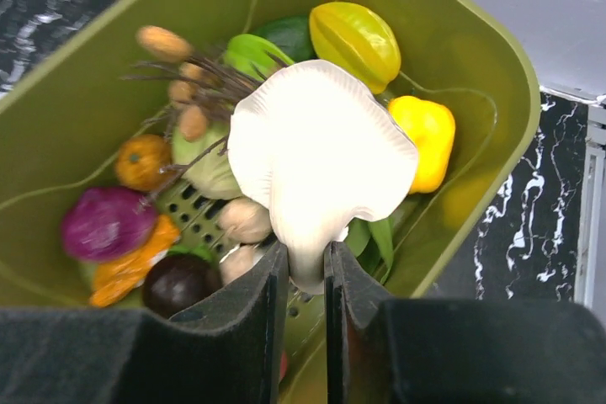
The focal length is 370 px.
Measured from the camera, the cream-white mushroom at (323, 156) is 13.7 cm away.
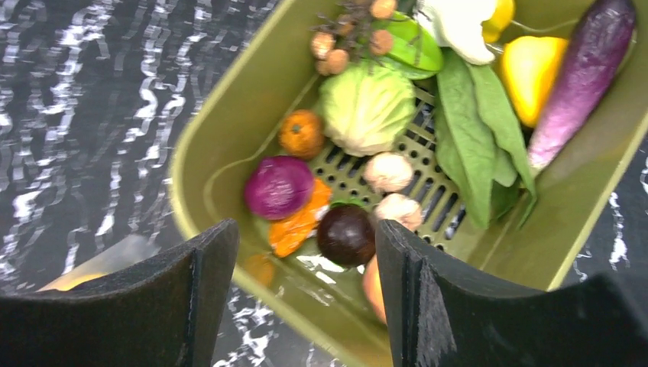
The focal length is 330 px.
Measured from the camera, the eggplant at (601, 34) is 26.7 cm away.
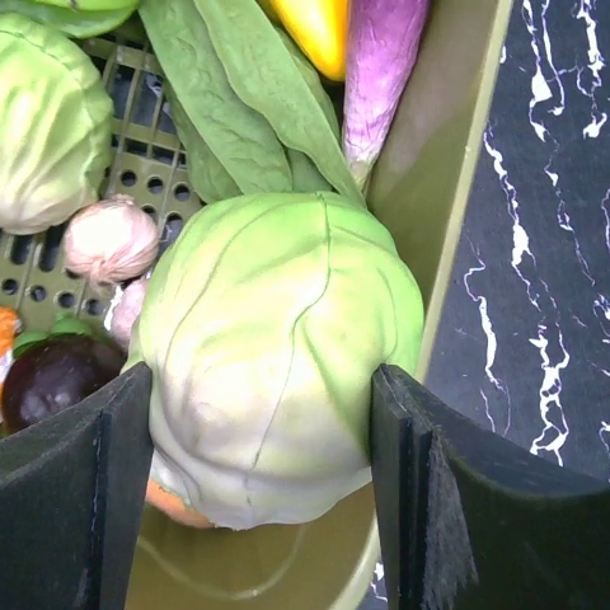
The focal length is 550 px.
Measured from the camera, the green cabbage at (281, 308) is 12.9 cm away.
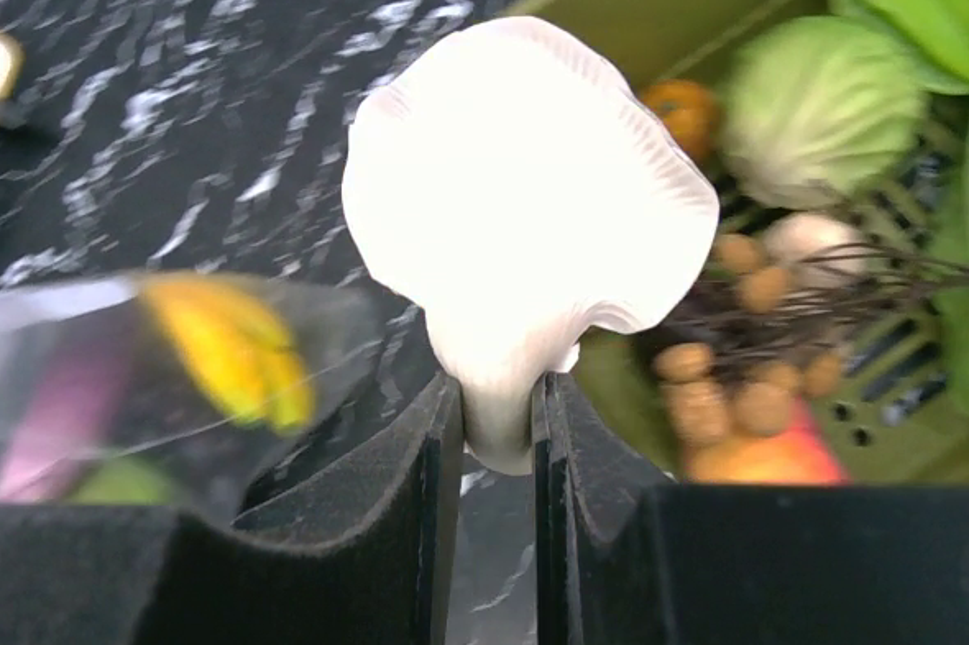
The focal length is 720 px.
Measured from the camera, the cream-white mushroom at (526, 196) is 14.1 cm away.
